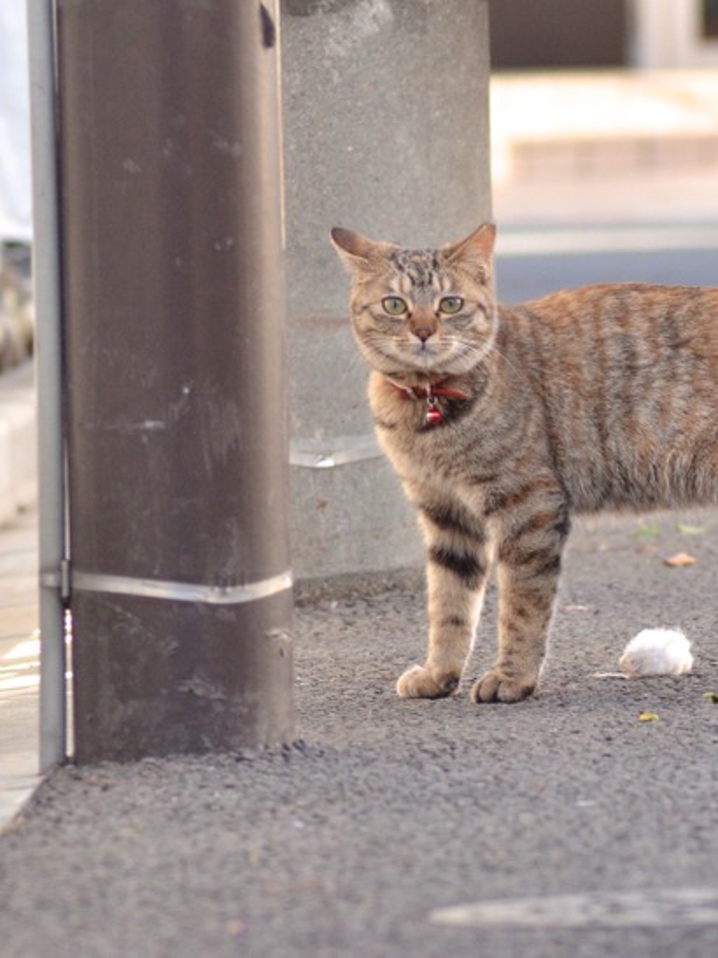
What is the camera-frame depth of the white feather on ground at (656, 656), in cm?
994.5
